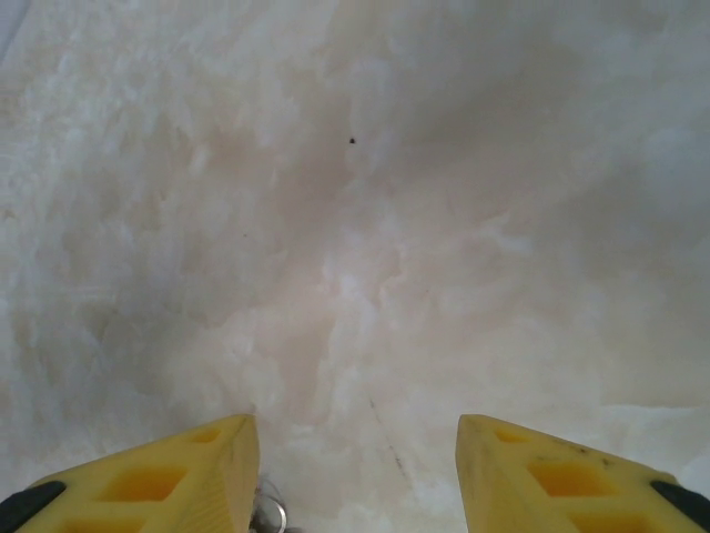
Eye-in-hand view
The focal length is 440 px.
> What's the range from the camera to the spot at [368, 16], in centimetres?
16.8 cm
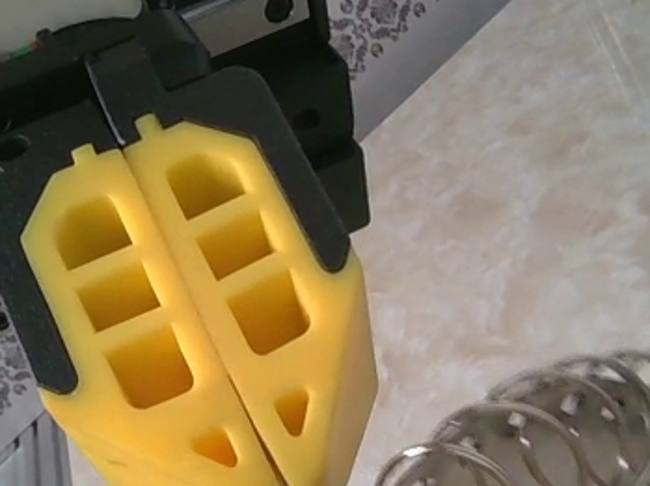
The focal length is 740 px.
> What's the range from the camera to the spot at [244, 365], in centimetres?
10.3 cm
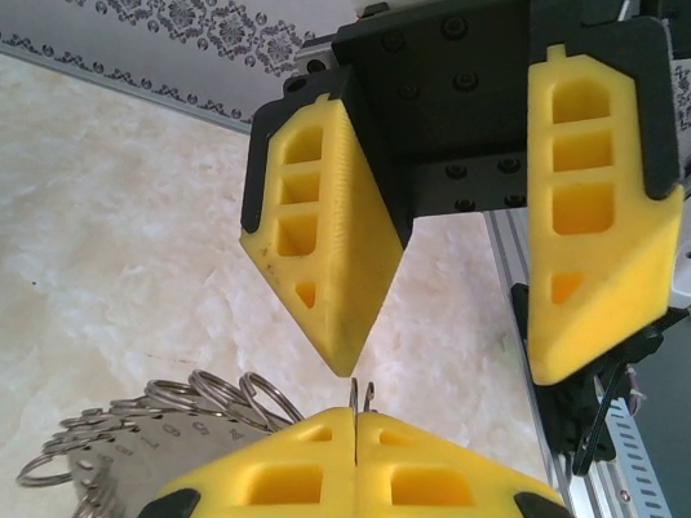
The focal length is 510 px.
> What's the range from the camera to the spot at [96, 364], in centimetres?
36.4 cm
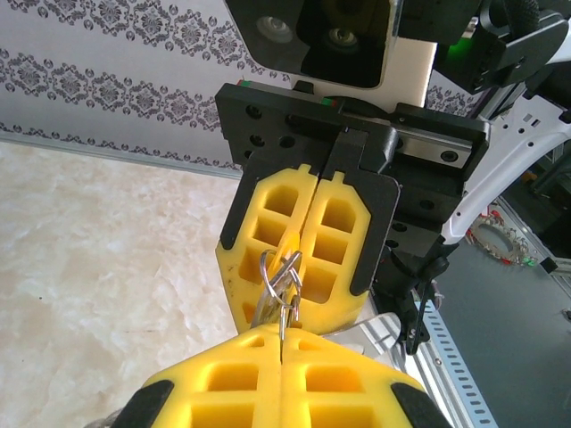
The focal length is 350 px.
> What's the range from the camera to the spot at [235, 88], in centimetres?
13.6 cm
